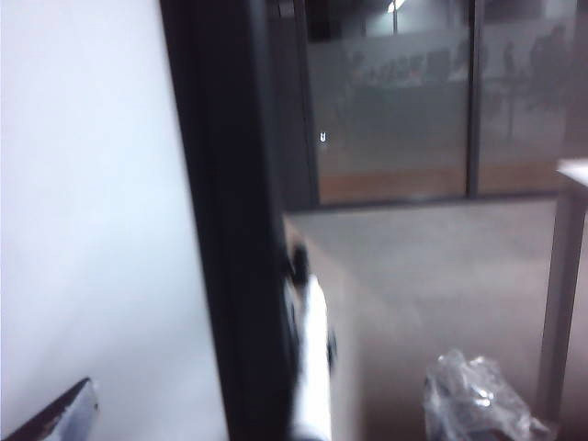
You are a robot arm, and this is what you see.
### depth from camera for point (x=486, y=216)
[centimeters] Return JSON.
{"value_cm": 262.7}

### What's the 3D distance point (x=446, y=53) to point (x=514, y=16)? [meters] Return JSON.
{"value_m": 0.417}

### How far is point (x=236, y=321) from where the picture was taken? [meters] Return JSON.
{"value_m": 0.181}

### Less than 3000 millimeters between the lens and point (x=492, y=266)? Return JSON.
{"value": true}

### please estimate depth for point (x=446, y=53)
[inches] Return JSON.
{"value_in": 100.6}

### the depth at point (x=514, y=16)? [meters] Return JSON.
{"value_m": 2.445}

